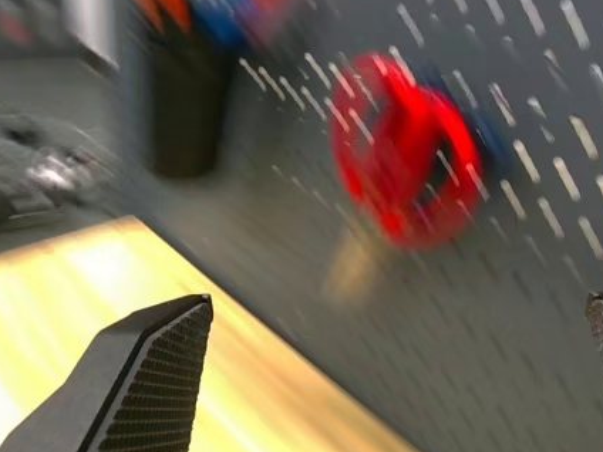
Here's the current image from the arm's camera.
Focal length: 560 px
Which sits further from the lens, the surface at (125, 447) or the surface at (19, 300)? Answer in a sentence. -> The surface at (19, 300) is further away.
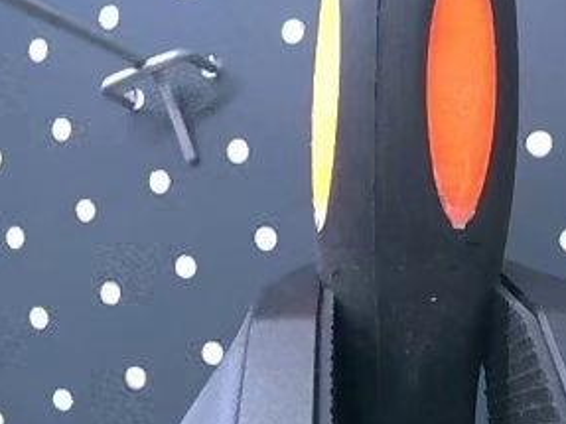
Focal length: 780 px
Which sits further from the lens, the surface at (42, 389) or the screwdriver at (407, 190)? Answer in a sentence. -> The surface at (42, 389) is further away.
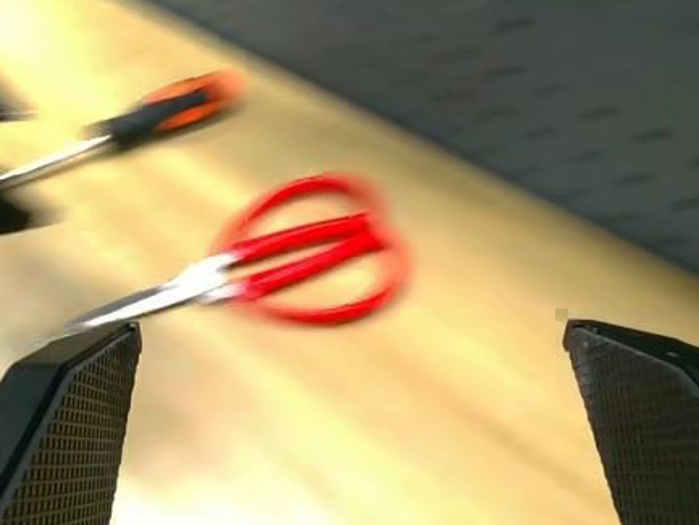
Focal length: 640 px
Which sits further from the lens, the surface at (696, 506) or the scissors at (297, 254)? Answer in a sentence. -> The scissors at (297, 254) is further away.
